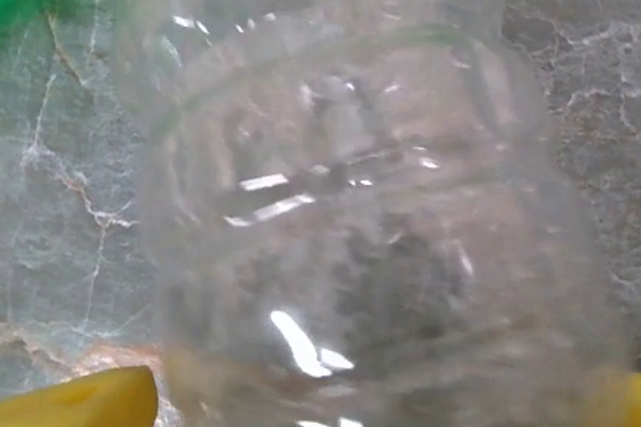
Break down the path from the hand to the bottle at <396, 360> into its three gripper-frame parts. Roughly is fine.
Right by 3 mm, up by 17 mm, back by 10 mm
